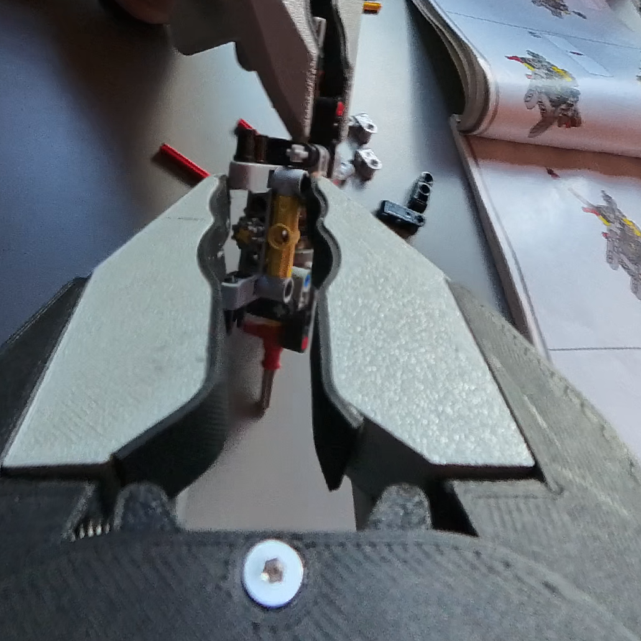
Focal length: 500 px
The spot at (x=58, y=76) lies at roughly 20 centimetres from the camera.
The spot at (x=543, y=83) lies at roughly 27 centimetres from the camera.
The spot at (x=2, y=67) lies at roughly 19 centimetres from the camera.
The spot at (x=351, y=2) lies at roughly 16 centimetres from the camera.
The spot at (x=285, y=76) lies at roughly 14 centimetres from the camera.
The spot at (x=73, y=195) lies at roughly 19 centimetres from the camera.
